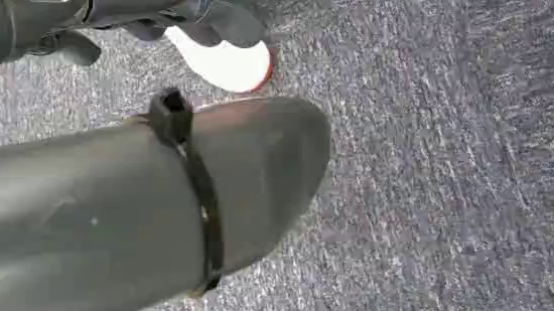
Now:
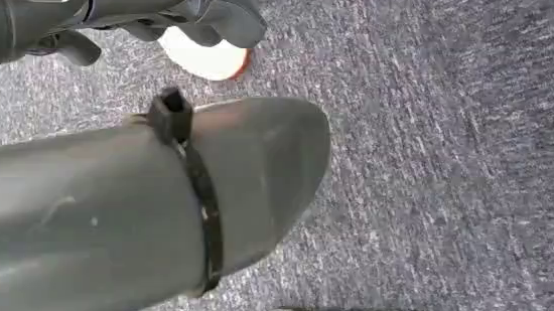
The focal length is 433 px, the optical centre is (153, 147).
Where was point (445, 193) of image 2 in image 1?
[475, 222]
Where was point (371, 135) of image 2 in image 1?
[397, 156]
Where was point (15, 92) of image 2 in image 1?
[33, 94]
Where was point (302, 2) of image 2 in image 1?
[329, 15]
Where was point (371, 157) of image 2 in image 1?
[396, 179]
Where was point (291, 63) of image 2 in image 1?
[315, 78]
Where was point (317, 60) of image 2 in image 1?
[343, 76]
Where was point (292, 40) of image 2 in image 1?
[317, 54]
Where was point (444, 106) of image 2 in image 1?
[477, 130]
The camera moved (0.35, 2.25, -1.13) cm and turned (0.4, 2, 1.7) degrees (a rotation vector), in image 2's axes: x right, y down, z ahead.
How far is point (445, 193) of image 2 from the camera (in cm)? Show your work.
Match in image 1: (475, 222)
Lens distortion: small
With the camera's turn undone = (475, 222) rotated by (-0.4, -2, -1.7) degrees = (455, 214)
Parallax in y = 214 - 193 = 21 px
Pixels from centre = 214 - 147 = 67 px
Depth = (focal length · move down - pixels from centre · move ahead) / parallax = (433 · 2.25 - 67 · (-1.13)) / 21 = (974.25 - (-75.71)) / 21 = 1049.96 / 21 = 50.0 cm
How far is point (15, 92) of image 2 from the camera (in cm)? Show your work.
Match in image 1: (33, 94)
Lens distortion: small
With the camera's turn undone = (33, 94) rotated by (-0.4, -2, -1.7) degrees = (15, 100)
Parallax in y = 100 - 92 = 8 px, too small to triangulate
Depth by eye ≈ 102.6 cm
